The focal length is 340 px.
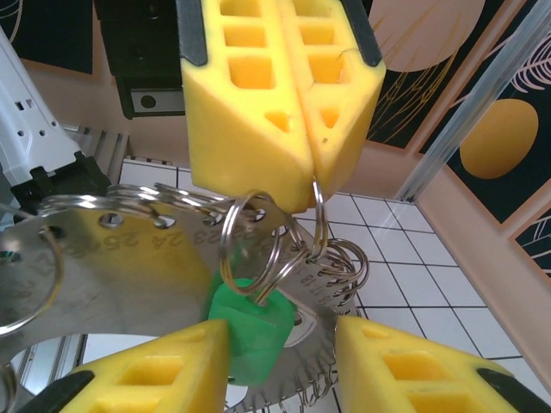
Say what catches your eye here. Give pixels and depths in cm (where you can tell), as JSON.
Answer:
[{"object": "thin metal ring", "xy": [317, 206]}, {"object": "keyring", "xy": [57, 279]}, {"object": "keys", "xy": [252, 334], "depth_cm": 8.9}]

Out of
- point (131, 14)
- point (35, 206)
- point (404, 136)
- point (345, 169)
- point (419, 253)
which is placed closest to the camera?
point (345, 169)

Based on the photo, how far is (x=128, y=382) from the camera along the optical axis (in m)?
0.066

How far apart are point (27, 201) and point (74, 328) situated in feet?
1.080

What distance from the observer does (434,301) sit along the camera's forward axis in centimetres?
63.2

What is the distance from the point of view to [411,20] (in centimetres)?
64.0

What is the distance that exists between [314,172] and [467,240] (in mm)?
833

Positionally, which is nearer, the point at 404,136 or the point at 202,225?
the point at 202,225

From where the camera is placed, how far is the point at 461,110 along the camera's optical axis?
2.577 feet

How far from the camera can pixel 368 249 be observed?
2.230 ft

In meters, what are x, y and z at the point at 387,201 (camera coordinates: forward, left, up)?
(0.849, -0.281, 0.021)

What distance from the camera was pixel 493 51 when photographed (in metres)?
0.710

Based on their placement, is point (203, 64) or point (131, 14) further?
point (131, 14)

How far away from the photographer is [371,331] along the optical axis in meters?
0.080

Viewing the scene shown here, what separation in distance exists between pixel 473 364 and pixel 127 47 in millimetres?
135

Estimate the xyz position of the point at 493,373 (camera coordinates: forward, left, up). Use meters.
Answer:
(0.061, -0.040, -0.030)

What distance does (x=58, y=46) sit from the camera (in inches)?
22.12

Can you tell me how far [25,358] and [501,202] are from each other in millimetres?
843
